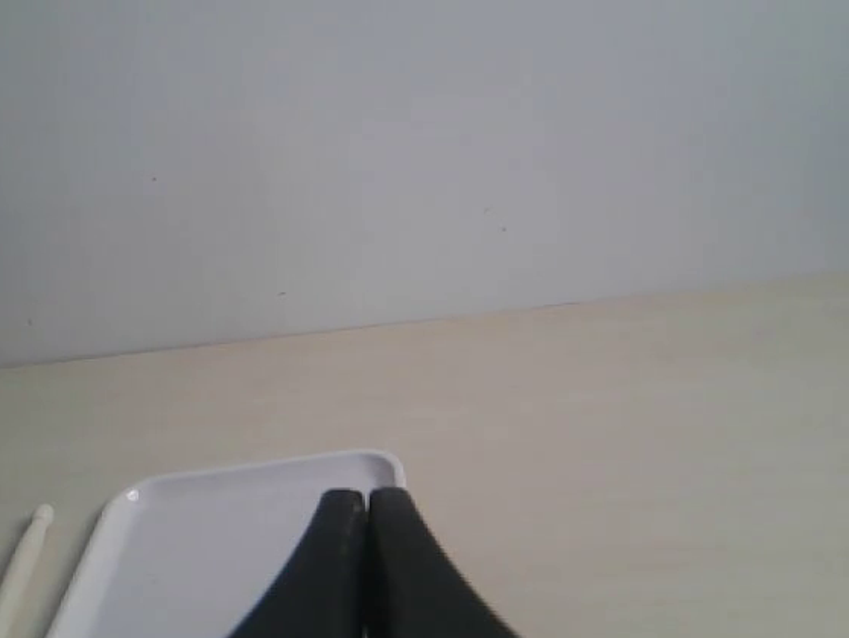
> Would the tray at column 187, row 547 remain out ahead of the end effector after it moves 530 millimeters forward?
nope
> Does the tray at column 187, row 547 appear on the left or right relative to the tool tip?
left
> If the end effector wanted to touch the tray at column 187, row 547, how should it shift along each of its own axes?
101 millimeters to the left, 201 millimeters down, 275 millimeters forward
